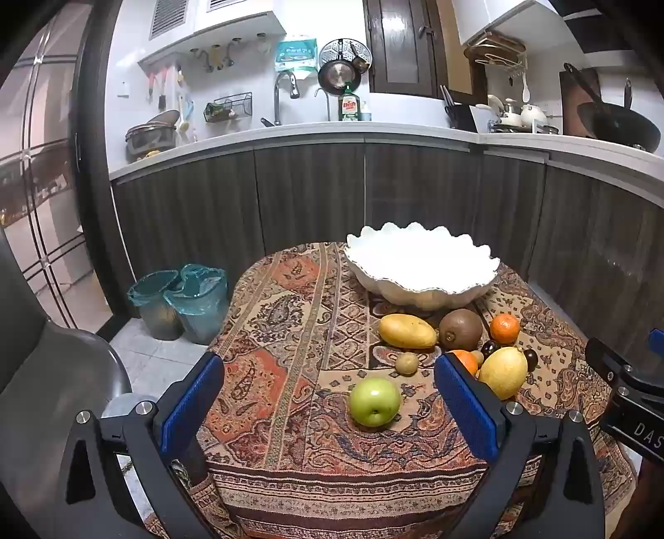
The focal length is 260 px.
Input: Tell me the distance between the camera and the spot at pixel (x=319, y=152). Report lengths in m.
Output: 0.806
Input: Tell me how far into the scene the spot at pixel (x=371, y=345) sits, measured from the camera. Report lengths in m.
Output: 0.316
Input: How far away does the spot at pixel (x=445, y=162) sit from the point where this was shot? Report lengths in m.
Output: 0.778
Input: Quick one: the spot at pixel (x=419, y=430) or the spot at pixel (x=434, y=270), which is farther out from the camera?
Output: spot at pixel (x=434, y=270)
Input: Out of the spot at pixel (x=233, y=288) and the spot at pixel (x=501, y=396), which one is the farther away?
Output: spot at pixel (x=233, y=288)
